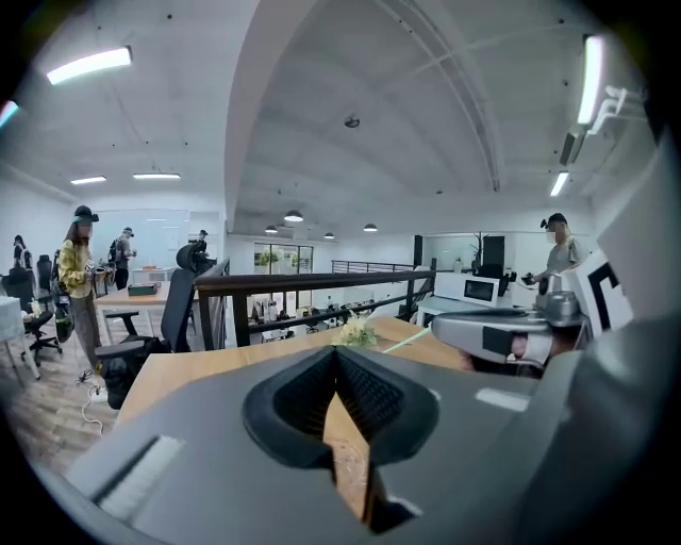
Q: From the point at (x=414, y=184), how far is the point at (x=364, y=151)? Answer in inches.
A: Just about 86.4 in.
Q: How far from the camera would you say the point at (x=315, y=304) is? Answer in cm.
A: Roughly 848.9 cm.
